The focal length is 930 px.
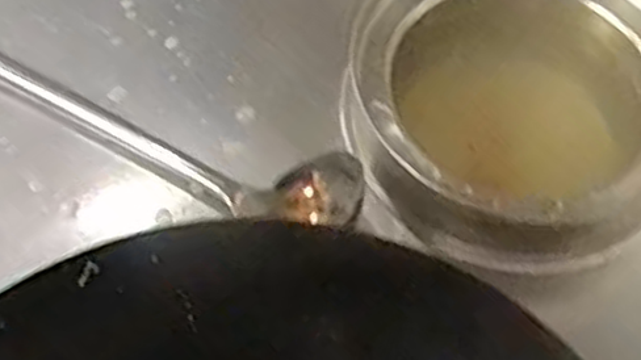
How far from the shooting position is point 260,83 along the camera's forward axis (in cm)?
89.2

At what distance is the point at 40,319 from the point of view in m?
0.55

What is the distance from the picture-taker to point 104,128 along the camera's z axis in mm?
886

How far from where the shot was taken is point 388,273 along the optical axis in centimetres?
58.7

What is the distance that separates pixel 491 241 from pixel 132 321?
13.69 inches

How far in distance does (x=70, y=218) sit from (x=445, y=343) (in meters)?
0.41

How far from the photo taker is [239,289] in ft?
1.94

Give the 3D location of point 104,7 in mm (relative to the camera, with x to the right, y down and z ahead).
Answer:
(-220, -175, 940)

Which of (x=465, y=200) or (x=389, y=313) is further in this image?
(x=465, y=200)

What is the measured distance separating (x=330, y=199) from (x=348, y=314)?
222 millimetres

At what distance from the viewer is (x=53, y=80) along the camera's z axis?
2.940 feet

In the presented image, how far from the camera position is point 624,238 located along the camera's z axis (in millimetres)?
814

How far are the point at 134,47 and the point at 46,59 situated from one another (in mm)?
86

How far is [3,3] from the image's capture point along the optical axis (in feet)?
3.06

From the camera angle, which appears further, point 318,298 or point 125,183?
point 125,183

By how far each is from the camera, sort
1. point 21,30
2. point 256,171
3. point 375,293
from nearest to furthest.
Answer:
point 375,293
point 256,171
point 21,30

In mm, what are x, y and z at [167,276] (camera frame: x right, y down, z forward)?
(-95, 60, 578)

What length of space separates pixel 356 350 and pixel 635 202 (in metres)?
0.34

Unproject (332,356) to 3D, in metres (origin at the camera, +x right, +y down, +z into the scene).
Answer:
(0.008, 0.114, 0.606)

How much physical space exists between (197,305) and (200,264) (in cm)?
2.8

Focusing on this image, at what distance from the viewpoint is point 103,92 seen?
35.23 inches

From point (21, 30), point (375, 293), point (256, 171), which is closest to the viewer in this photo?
point (375, 293)

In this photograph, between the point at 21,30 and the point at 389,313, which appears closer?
the point at 389,313
